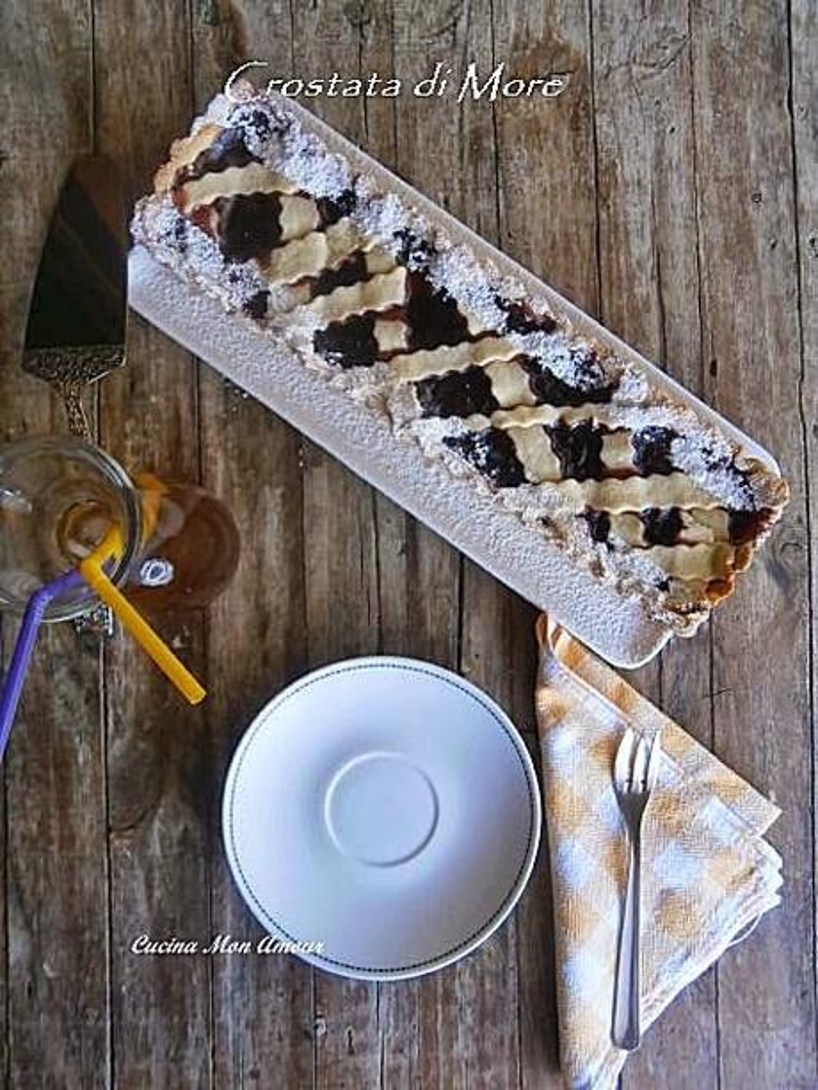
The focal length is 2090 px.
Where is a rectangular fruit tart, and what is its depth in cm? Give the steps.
Position in the image: (454, 376)
Endpoints: (171, 157), (731, 589)
Apparent span = √((731 - 171)² + (589 - 157)²) = 707 px
Actual span ≈ 34.4 cm
Depth = focal length × actual span / apparent span = 2090 × 34.4 / 707 = 101.7 cm
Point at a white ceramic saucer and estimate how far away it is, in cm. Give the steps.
Position in the image: (383, 818)
Endpoints: (361, 658), (404, 975)
Apparent span = √((404 - 361)² + (975 - 658)²) = 320 px
Actual span ≈ 15.5 cm
Depth = focal length × actual span / apparent span = 2090 × 15.5 / 320 = 101.2 cm
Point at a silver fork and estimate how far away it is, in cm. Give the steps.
Position in the image: (632, 809)
Endpoints: (628, 1051), (635, 735)
Apparent span = √((635 - 628)² + (1051 - 735)²) = 316 px
Actual span ≈ 15.5 cm
Depth = focal length × actual span / apparent span = 2090 × 15.5 / 316 = 102.5 cm
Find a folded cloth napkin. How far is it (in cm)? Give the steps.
Position in the image: (676, 852)
Endpoints: (609, 667), (616, 1080)
Apparent span = √((616 - 609)² + (1080 - 667)²) = 413 px
Actual span ≈ 20.2 cm
Depth = focal length × actual span / apparent span = 2090 × 20.2 / 413 = 102.2 cm
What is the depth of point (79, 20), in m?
1.052
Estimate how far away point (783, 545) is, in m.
1.054
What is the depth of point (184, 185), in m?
1.018
